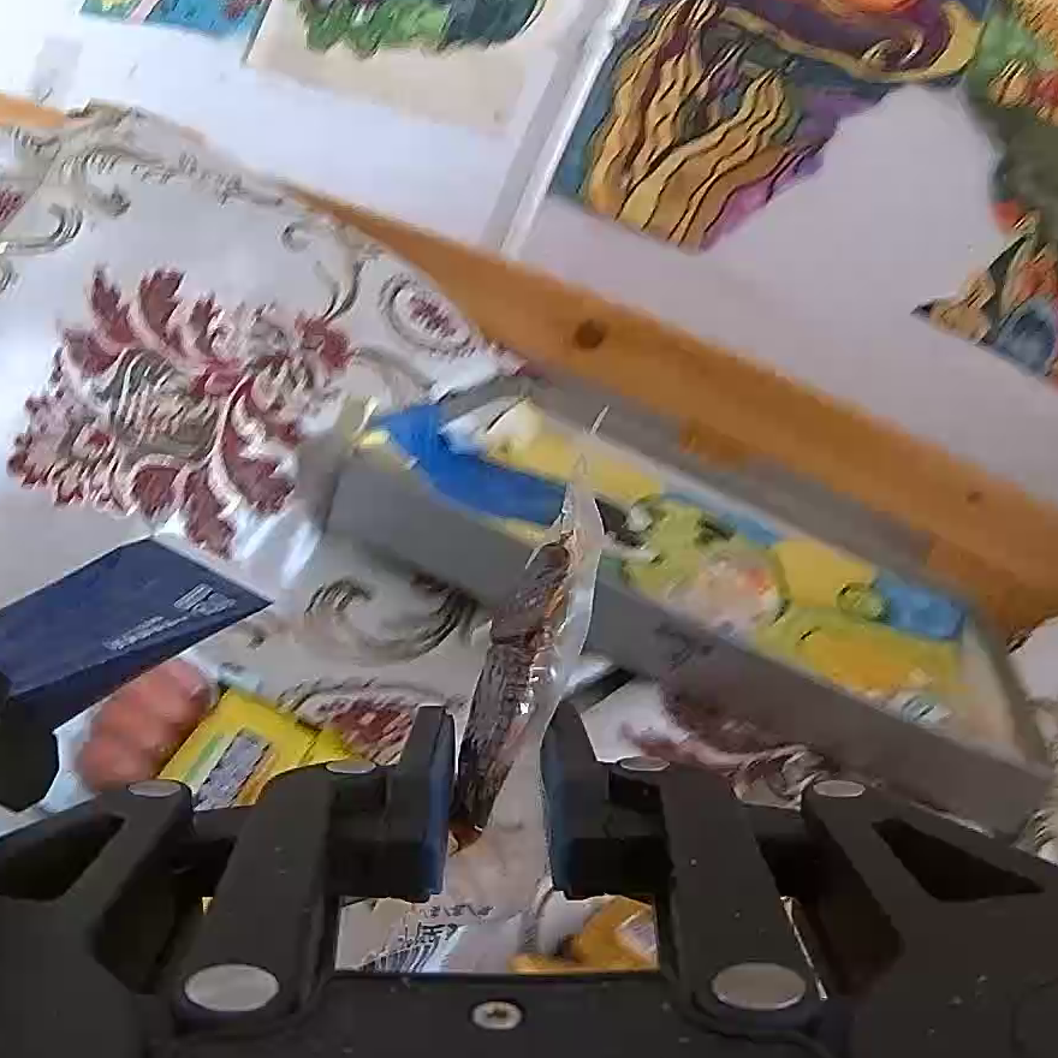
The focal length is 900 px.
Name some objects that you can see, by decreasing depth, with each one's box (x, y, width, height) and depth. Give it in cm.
gray box: [327, 441, 724, 393], 39.9 cm
yellow package: [160, 689, 198, 121], 28.0 cm

